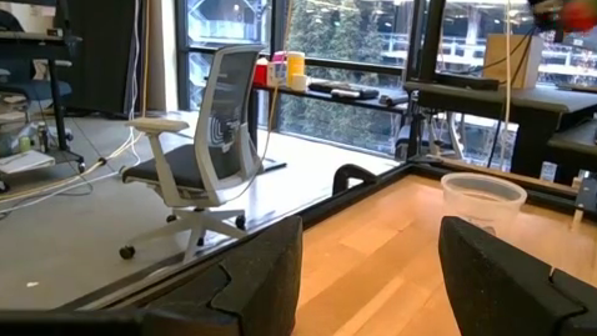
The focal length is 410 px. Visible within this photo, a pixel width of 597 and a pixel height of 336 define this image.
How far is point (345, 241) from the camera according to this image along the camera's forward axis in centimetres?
51.7

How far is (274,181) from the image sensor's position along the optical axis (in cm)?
302.2

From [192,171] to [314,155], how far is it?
2.025 meters

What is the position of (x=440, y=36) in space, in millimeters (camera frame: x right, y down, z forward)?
(416, -384, 1145)

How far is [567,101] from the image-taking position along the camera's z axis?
94.8 cm

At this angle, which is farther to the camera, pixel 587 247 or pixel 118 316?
pixel 587 247

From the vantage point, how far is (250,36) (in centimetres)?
415.5

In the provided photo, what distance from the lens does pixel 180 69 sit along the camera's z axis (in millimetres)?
4618

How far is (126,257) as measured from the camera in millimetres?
1993

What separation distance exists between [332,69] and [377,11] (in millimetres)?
631

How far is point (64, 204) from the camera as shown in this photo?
2.564 metres

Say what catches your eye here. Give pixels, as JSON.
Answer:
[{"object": "cup", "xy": [482, 197]}]

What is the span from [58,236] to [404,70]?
2649 millimetres

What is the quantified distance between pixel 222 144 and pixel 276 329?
5.700ft

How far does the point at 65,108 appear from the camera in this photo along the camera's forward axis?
406.2 cm

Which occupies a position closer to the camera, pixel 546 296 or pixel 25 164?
pixel 546 296

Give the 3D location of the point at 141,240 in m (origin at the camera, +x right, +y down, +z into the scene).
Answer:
(-0.764, 0.356, 2.068)

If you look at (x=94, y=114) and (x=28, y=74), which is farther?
(x=94, y=114)
